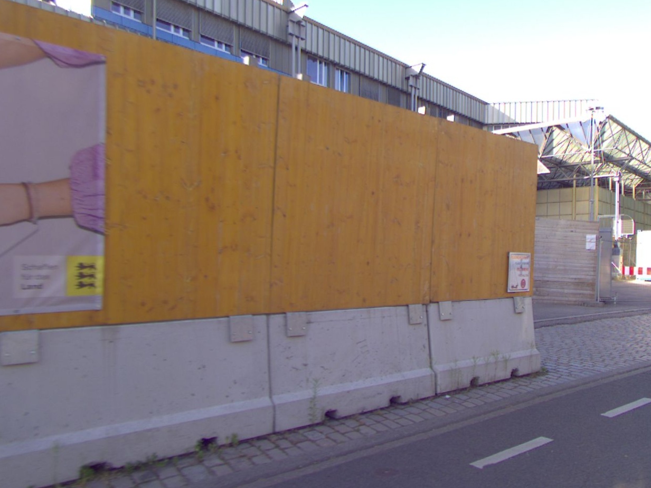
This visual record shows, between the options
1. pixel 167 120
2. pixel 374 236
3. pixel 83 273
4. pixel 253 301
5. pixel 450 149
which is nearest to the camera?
pixel 83 273

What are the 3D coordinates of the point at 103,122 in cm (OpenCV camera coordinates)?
(-154, -82, 391)

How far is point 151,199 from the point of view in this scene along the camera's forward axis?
4.11m

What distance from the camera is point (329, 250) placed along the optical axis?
16.5ft

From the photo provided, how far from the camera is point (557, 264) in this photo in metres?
15.0

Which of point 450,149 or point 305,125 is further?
point 450,149

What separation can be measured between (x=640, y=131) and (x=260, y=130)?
107 feet

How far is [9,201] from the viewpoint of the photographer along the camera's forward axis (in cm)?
364

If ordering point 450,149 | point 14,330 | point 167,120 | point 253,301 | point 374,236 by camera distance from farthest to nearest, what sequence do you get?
point 450,149, point 374,236, point 253,301, point 167,120, point 14,330

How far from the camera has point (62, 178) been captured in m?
3.79

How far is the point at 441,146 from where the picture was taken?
5.76 m

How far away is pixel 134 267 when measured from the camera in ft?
13.3

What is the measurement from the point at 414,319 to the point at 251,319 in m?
1.93

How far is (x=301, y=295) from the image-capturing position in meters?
4.87

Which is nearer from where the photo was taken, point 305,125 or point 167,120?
point 167,120

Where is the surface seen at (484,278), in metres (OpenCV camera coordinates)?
(1.97, 0.41, 6.31)

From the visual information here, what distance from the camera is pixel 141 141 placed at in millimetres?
4045

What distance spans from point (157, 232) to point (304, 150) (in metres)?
1.47

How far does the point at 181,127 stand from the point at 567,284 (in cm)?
1382

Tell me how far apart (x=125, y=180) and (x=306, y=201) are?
1.52 metres

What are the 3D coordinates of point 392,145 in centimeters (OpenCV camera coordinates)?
(69, -98, 539)

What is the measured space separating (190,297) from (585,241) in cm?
1387

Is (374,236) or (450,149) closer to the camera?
(374,236)
